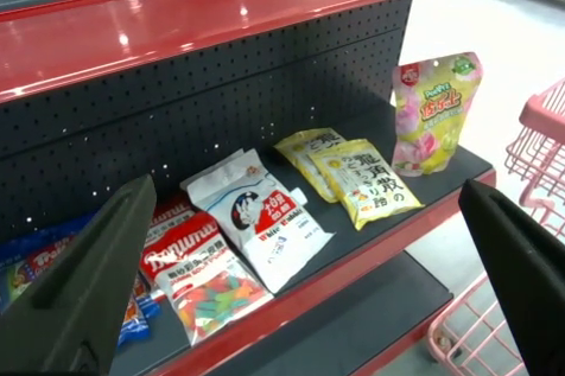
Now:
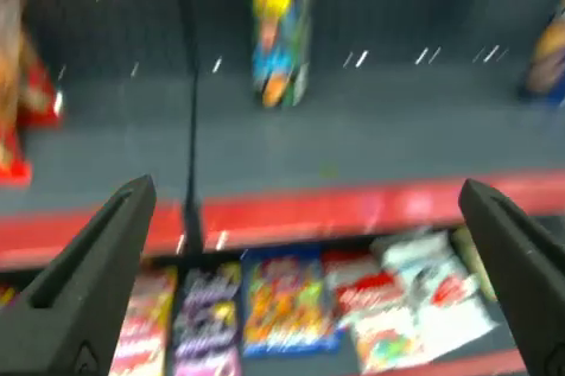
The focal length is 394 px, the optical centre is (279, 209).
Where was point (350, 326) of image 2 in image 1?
[165, 295]
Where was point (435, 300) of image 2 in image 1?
[259, 227]
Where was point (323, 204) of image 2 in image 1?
out of view
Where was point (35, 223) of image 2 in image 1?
out of view
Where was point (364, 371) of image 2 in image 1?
[194, 341]
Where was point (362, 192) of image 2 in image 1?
out of view
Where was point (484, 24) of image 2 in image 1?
out of view
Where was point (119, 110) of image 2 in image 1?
out of view
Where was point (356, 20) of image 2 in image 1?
out of view
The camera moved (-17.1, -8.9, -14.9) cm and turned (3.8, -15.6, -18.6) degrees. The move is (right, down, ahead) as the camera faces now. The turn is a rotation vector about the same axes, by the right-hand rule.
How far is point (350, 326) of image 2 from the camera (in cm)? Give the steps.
In image 1: (165, 295)
Lens distortion: small
With the camera's turn undone = (165, 295) rotated by (-3.8, 15.6, 18.6) degrees = (248, 295)
Parallax in x = 248 − 350 = -102 px
Pixels from centre = 248 − 279 = -31 px
Depth = (focal length × move right − pixels from centre × move ahead) / parallax = (394 × (-17.1) − (-31) × (-14.9)) / (-102) = (-6737.4 − 461.9) / (-102) = -7199.3 / (-102) = 70.6 cm
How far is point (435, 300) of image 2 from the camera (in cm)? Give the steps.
In image 1: (259, 227)
Lens distortion: small
With the camera's turn undone = (259, 227) rotated by (-3.8, 15.6, 18.6) degrees = (357, 264)
Parallax in x = 357 − 435 = -78 px
Pixels from centre = 357 − 279 = 78 px
Depth = (focal length × move right − pixels from centre × move ahead) / parallax = (394 × (-17.1) − 78 × (-14.9)) / (-78) = (-6737.4 − (-1162.2)) / (-78) = -5575.2 / (-78) = 71.5 cm
